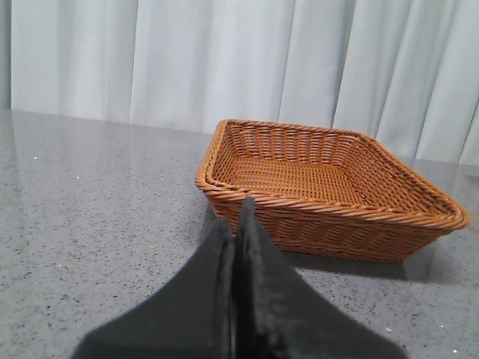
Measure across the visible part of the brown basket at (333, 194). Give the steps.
Real size ≈ 23.9 cm
Edge pixels: (196, 176), (462, 208)
Size in the image = √((462 - 196)² + (208 - 176)²) = 268 px
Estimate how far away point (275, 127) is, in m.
0.61
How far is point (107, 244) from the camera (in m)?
0.33
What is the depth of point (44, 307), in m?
0.25
